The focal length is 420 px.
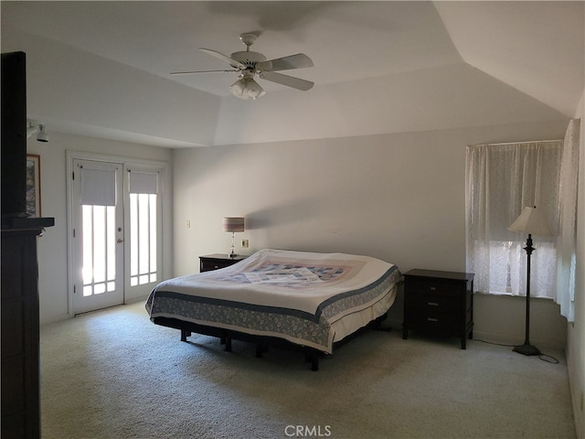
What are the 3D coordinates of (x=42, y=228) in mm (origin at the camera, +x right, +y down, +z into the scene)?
(-897, 31, 1515)

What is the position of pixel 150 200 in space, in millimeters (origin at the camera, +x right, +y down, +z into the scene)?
(-2186, -288, 6492)

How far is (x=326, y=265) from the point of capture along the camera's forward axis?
5.02m

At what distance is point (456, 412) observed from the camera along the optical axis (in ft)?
9.66

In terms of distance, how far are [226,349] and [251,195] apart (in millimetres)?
2597

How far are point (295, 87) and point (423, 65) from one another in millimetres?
1390

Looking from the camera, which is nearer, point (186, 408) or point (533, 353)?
point (186, 408)

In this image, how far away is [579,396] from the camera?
2.59 meters

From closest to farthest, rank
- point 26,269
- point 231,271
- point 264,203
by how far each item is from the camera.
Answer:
point 26,269 → point 231,271 → point 264,203

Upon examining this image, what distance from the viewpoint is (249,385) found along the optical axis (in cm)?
340

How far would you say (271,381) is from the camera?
3.48 meters

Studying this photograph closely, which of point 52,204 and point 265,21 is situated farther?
point 52,204

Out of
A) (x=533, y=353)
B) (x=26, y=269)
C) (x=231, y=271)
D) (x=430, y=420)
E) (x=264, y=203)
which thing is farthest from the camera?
(x=264, y=203)

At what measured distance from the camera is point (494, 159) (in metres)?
4.45

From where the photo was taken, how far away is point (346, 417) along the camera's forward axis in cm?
289

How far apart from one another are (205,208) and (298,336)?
3.60 m

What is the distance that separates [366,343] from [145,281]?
3675mm

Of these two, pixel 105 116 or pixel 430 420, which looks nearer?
pixel 430 420

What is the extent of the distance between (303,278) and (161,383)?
1.79m

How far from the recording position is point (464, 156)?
15.3 feet

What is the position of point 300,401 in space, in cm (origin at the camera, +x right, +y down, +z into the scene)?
(6, 135, 312)

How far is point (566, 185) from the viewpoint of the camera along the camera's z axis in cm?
359

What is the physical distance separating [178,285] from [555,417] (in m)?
3.26
